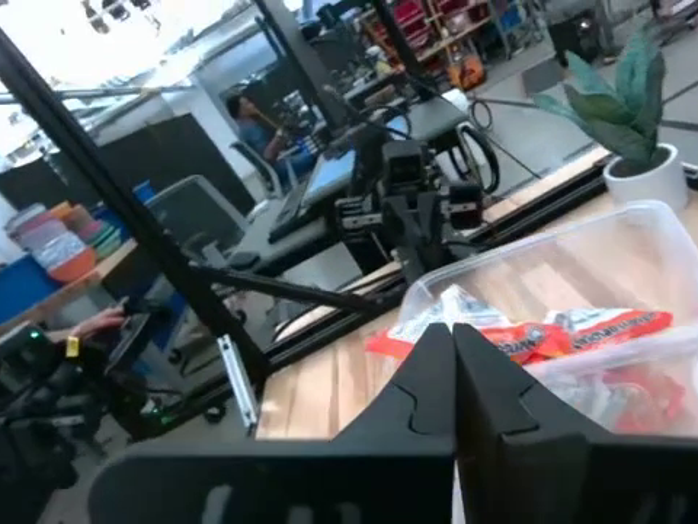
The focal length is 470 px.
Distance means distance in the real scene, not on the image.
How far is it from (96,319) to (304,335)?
1.284 feet

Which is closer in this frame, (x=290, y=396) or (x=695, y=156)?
(x=290, y=396)

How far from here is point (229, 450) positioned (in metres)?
0.035

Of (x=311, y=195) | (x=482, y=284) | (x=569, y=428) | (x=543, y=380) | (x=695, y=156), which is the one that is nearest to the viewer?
(x=569, y=428)

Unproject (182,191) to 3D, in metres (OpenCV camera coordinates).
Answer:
(-0.922, -0.394, 2.763)

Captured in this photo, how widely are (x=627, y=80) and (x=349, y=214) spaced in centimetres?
38.2

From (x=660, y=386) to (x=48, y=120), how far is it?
0.773 meters

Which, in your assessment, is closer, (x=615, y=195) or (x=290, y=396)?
(x=615, y=195)

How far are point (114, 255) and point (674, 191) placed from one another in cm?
266.0

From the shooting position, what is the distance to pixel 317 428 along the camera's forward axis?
2.133 ft

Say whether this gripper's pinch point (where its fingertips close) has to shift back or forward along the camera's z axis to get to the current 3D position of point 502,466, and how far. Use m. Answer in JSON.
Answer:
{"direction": "back", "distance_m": 0.046}

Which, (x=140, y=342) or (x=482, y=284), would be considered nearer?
(x=482, y=284)

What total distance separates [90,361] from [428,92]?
4.029 feet

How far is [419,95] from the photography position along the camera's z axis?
1.588 metres

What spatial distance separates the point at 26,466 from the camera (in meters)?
0.719

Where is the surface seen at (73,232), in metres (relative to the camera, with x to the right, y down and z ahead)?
(-1.417, -0.153, 2.605)

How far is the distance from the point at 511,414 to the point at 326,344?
30.84 inches

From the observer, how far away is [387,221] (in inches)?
23.52

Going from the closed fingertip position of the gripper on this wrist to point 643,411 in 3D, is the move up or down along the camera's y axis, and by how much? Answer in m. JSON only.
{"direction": "down", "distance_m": 0.092}

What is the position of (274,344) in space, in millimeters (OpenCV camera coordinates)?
(-138, 155, 905)

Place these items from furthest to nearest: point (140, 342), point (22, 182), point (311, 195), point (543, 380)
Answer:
point (22, 182), point (311, 195), point (140, 342), point (543, 380)

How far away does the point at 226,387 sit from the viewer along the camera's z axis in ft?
2.844

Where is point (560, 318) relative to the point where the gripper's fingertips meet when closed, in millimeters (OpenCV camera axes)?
(156, 28, 274)

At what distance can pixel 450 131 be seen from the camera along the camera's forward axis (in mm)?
1150

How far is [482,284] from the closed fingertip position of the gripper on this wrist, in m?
0.409

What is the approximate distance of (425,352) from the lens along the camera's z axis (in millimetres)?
87

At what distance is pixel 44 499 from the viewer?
2.760 m
